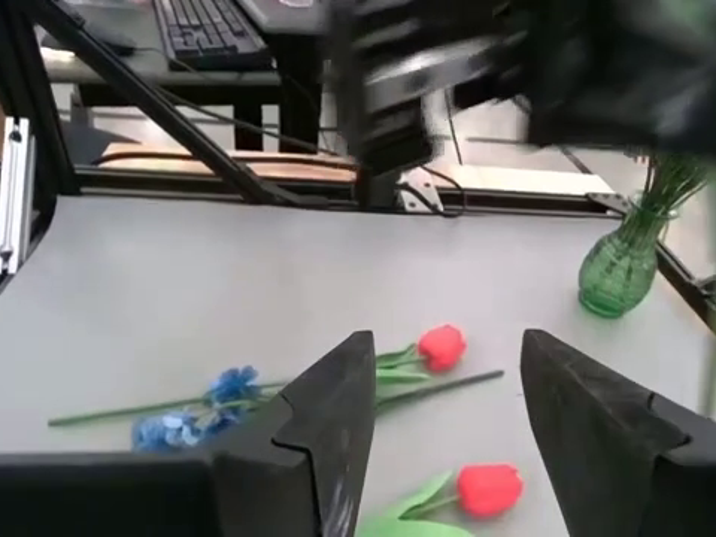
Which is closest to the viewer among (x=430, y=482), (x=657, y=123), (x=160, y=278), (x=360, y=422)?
(x=360, y=422)

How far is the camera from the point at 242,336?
0.444 meters

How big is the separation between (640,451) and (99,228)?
0.578 m

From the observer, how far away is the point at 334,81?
129mm

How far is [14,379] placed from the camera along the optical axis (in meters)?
0.393

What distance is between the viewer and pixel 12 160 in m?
0.500

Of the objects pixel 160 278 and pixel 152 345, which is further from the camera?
pixel 160 278

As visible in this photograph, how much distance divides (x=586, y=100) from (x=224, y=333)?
0.374 meters

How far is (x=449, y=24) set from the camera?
5.36 inches

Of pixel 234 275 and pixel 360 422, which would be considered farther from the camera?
pixel 234 275

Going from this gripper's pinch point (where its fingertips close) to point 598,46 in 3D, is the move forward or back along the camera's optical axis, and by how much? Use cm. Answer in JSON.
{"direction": "forward", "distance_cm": 2.8}

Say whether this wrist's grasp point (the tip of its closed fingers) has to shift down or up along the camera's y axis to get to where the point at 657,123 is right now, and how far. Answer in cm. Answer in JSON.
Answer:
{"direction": "up", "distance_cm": 6.1}

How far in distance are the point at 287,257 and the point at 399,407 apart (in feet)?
0.713

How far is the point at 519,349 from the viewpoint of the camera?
0.462 meters

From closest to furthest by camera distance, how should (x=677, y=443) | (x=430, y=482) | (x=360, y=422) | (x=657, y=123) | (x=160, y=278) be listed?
(x=677, y=443) < (x=360, y=422) < (x=657, y=123) < (x=430, y=482) < (x=160, y=278)

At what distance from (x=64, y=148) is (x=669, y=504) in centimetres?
61.5

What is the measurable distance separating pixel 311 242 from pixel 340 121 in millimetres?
426

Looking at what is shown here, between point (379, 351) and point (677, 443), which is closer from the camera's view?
point (677, 443)

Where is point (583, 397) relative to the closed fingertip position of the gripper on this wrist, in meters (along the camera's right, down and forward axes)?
(0.015, 0.001, -0.035)

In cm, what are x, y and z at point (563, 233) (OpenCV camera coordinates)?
(27.9, -4.8, 63.1)

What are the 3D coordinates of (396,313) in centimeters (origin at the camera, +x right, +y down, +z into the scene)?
(4.0, 4.6, 48.5)

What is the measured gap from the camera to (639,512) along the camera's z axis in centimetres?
5.9

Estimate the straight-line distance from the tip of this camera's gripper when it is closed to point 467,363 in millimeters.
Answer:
352

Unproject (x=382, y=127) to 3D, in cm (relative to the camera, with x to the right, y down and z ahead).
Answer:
(0.7, -4.0, 13.7)

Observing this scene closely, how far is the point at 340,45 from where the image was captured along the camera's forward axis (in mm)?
122

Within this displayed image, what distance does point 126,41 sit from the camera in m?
0.792

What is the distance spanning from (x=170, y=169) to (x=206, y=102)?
0.213 metres
